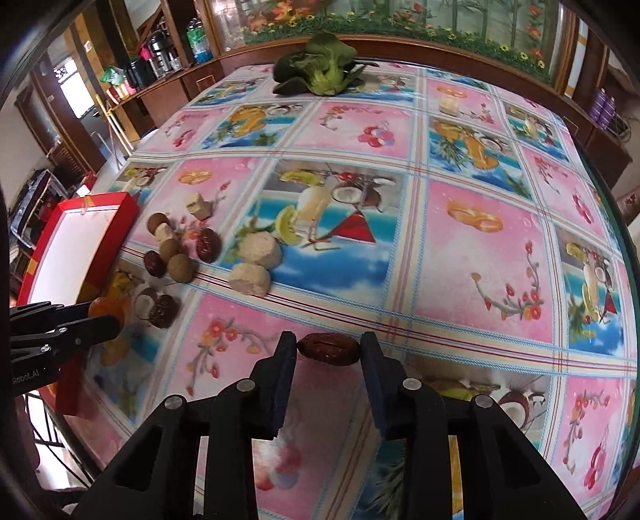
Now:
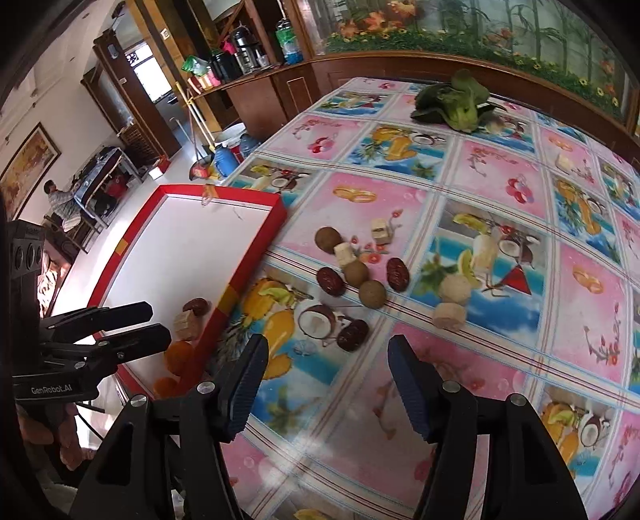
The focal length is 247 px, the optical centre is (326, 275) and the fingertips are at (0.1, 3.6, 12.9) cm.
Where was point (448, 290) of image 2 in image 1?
[244, 250]
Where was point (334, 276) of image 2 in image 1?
[155, 258]
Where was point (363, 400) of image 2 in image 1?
[178, 377]
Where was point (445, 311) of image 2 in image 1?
[234, 272]
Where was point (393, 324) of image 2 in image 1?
[202, 296]
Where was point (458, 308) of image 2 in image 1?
[247, 267]
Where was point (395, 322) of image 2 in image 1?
[204, 293]
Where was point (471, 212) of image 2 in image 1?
[303, 166]
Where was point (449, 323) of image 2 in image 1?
[246, 286]
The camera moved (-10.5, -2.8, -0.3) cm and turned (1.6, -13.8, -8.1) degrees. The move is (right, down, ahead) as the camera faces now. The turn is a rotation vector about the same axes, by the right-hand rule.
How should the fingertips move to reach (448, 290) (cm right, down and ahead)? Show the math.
In image 1: (244, 250)
Lens distortion: too large to triangulate
Depth ≈ 17.1 cm
Right of the camera ≈ 9.2 cm
Down from the camera ≈ 1.2 cm
From the fingertips = (right, down, depth) - fingertips = (9.2, 1.2, 17.1) - (0.1, 3.6, 12.9) = (9.1, -2.4, 4.2) cm
Between the fingers? no
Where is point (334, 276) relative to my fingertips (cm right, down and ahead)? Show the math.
In image 1: (155, 258)
Lens distortion: too large to triangulate
Depth ≈ 20.4 cm
Right of the camera = (x - centre x) × depth / focal length = (334 - 326) × 20.4 / 247 = 0.7 cm
Down from the camera = (y - centre y) × depth / focal length = (276 - 275) × 20.4 / 247 = 0.1 cm
From the fingertips = (right, down, depth) - fingertips = (0.7, 0.1, 20.4) - (0.1, 3.6, 12.9) = (0.6, -3.5, 7.5) cm
Between the fingers? no
